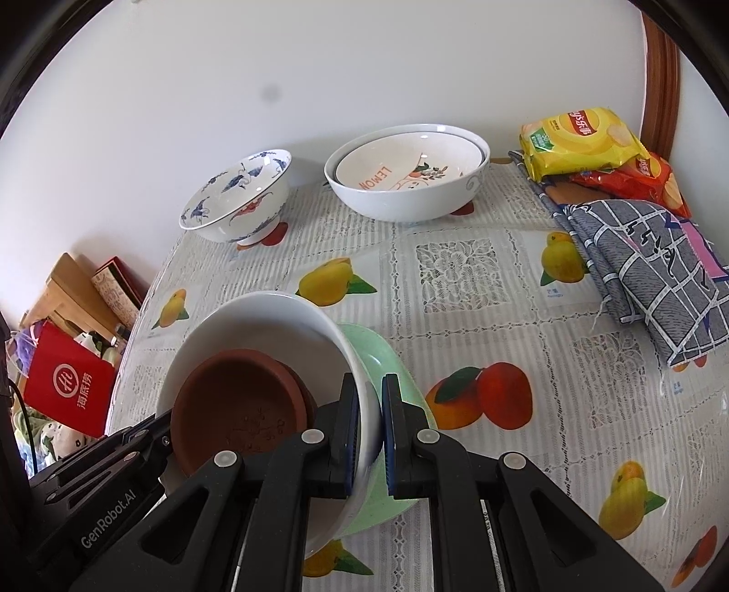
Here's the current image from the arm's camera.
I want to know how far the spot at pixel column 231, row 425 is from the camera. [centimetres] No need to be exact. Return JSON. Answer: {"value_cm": 12}
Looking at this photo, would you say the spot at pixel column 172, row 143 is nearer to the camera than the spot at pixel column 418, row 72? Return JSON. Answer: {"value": false}
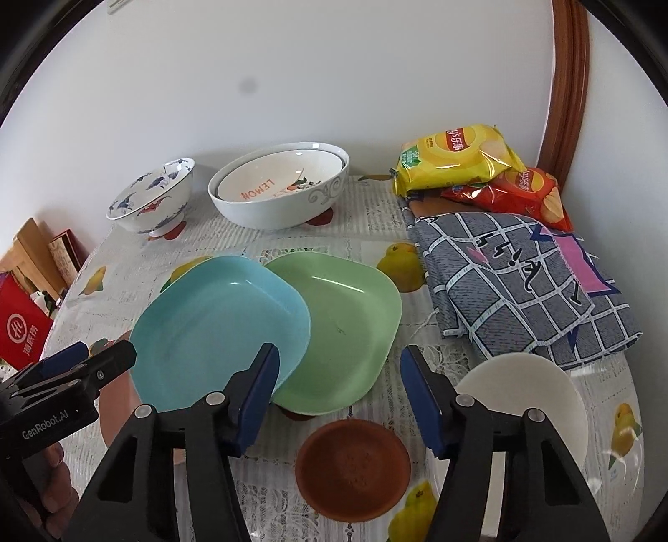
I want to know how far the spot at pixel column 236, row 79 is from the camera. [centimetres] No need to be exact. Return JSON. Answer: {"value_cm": 30}
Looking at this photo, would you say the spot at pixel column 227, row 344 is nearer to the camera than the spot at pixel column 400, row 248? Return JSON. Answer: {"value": true}
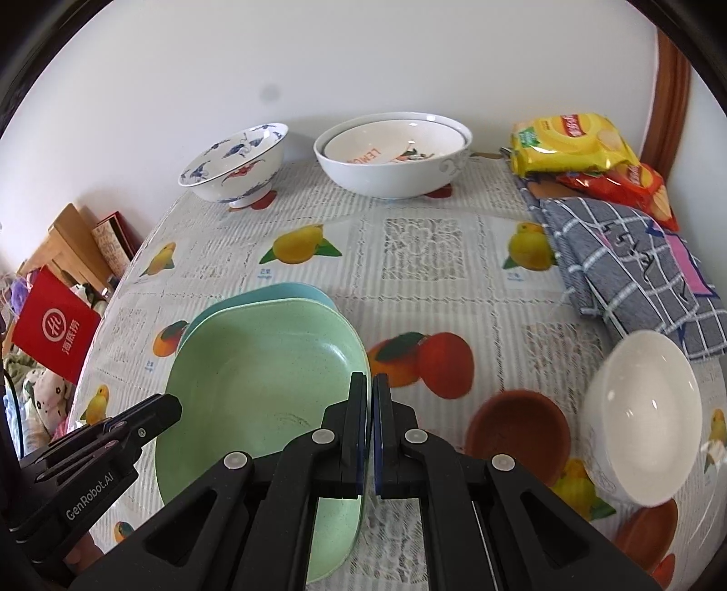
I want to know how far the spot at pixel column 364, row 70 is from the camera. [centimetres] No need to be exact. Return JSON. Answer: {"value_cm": 31}
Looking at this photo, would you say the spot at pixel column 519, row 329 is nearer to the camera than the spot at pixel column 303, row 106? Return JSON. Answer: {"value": true}
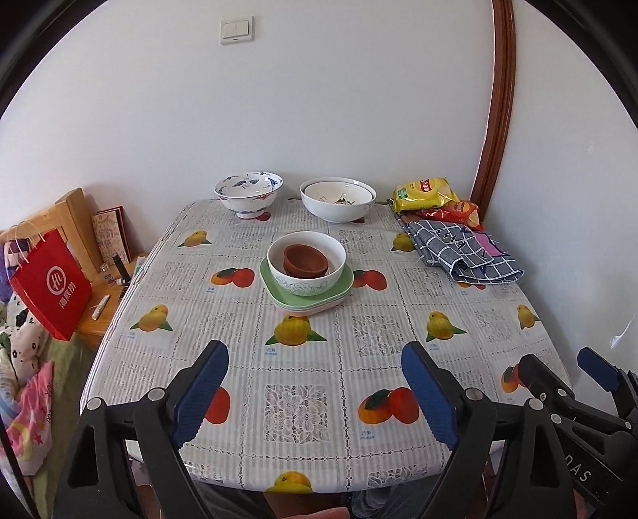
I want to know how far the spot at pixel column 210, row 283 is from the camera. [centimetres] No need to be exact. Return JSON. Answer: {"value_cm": 43}
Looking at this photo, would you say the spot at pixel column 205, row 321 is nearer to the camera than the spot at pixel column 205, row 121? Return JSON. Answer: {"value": true}
